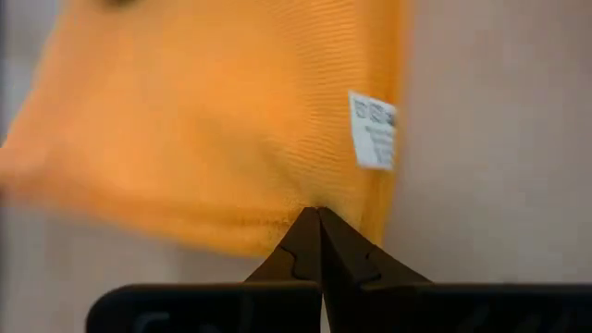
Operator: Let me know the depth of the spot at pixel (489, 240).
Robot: Approx. 9.4cm.
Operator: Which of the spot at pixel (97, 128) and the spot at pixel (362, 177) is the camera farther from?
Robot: The spot at pixel (97, 128).
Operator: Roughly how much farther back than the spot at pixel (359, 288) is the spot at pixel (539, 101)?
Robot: Approx. 3.3cm.
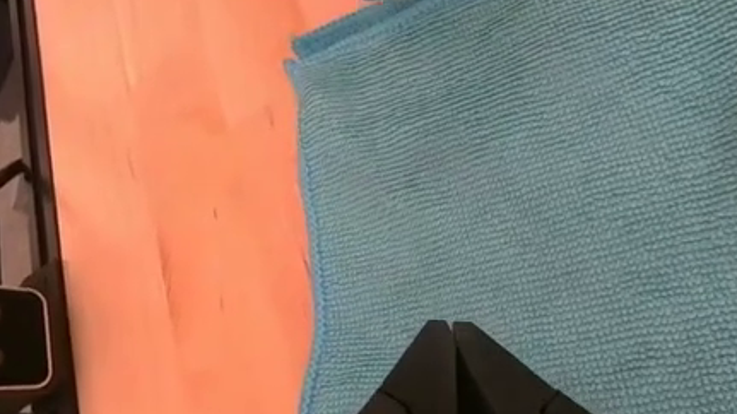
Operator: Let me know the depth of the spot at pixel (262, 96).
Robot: Approx. 22.5cm.
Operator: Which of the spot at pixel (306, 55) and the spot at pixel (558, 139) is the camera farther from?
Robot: The spot at pixel (306, 55).
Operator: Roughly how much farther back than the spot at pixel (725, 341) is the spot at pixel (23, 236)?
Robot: Approx. 14.1cm.
